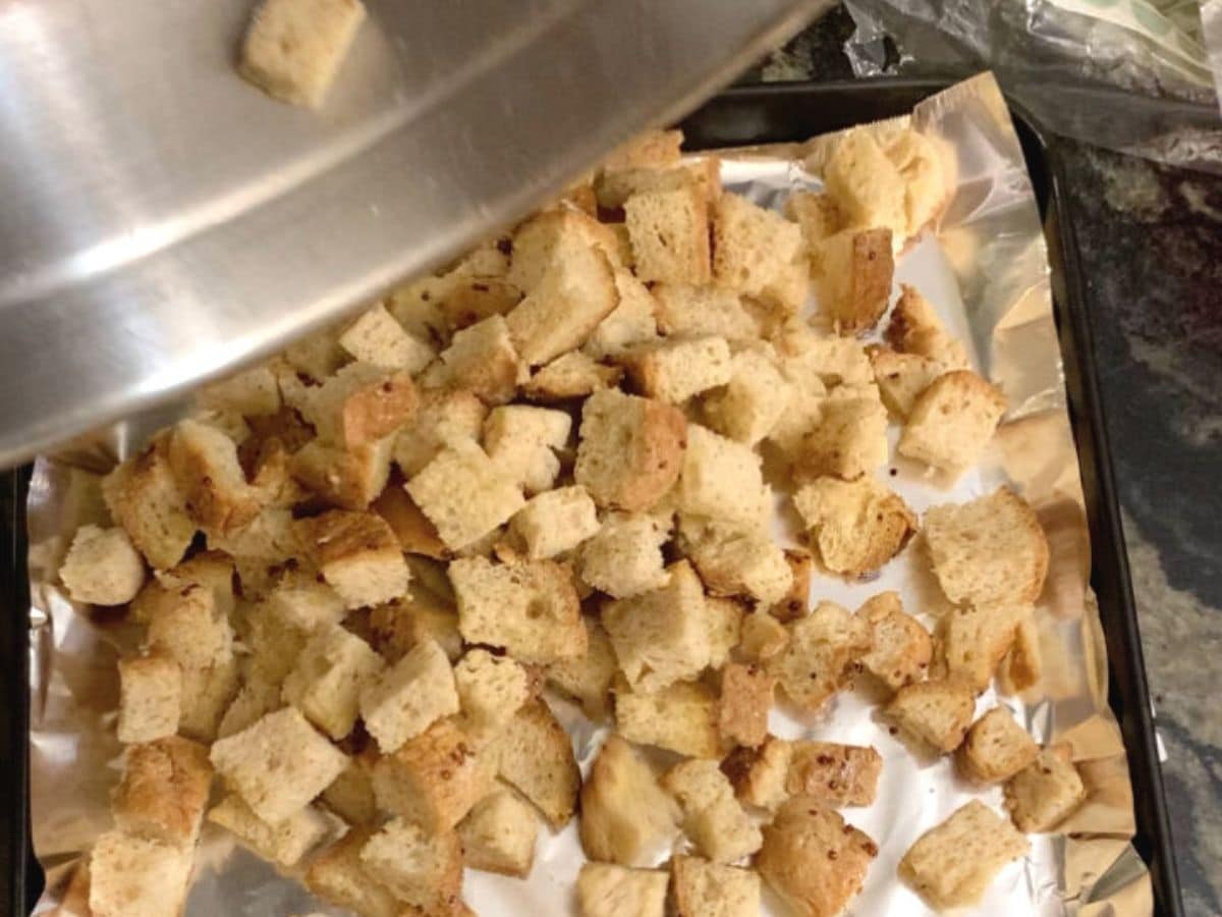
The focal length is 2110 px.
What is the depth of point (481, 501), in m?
0.45
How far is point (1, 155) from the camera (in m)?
0.28
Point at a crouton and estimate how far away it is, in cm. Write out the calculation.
Location: (275, 766)
Edges: (213, 765), (347, 762)
Size in the image = sqrt((347 - 213)^2 + (765 - 762)^2) = 134 px
Real size: about 2.8 cm
Depth = focal length * real size / size in the image = 2110 * 2.8 / 134 = 44.1 cm
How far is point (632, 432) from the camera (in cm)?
45.8
